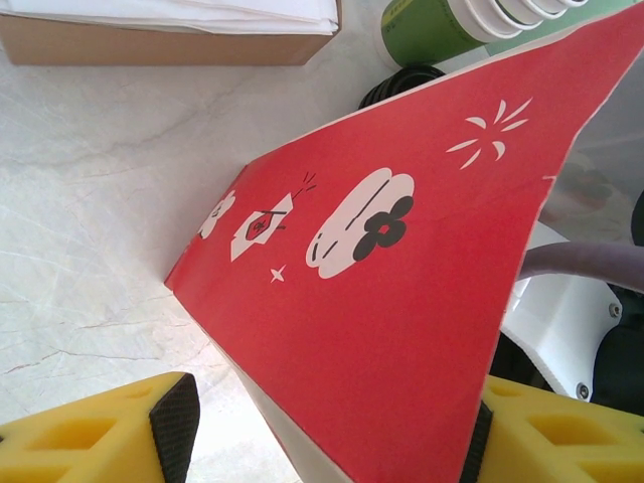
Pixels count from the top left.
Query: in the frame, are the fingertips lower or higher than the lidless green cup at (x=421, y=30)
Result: The fingertips are lower in the frame.
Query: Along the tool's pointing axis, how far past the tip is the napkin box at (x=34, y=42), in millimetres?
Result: I'd say 176 millimetres.
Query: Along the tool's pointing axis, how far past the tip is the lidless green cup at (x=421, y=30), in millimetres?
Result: I'd say 294 millimetres.
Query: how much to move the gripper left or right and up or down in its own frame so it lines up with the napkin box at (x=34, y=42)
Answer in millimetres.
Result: Shift 156 millimetres to the left and 77 millimetres up.
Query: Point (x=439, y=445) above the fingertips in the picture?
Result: No.
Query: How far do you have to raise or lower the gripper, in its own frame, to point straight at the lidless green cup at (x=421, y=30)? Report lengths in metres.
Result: It's 0.088 metres up in the gripper's frame.
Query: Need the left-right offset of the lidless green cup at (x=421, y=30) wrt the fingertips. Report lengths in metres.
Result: From here, 0.085 metres to the right.
